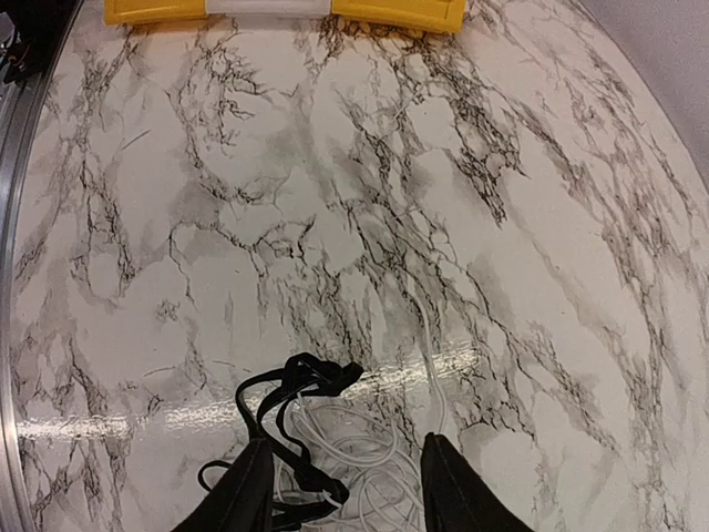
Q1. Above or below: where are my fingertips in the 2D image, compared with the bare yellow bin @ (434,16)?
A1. Below.

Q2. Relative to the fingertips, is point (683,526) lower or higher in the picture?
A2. Lower.

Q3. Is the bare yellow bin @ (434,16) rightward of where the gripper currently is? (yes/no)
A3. yes

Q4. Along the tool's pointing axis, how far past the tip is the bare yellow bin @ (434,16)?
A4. 29.8 cm.

